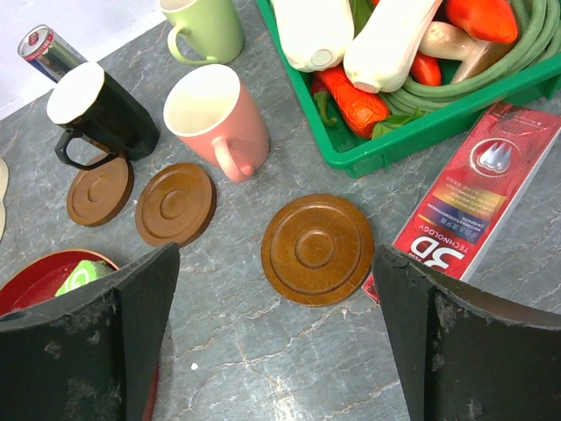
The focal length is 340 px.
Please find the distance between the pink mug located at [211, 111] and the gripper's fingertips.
~10.0 in.
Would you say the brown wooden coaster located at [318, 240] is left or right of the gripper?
Right.
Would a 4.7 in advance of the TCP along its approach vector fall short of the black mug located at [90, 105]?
Yep.
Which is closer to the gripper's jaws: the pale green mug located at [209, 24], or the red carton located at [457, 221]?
The red carton.
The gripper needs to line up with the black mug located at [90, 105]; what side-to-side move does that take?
Left: 7.8 in.
